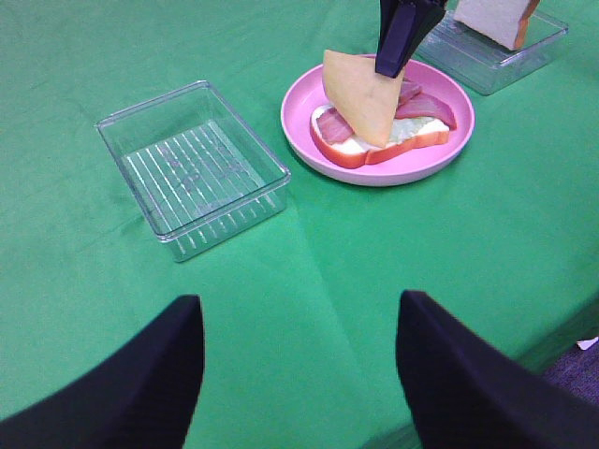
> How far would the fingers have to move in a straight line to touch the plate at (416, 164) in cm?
40.2
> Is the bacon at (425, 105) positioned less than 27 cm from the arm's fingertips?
no
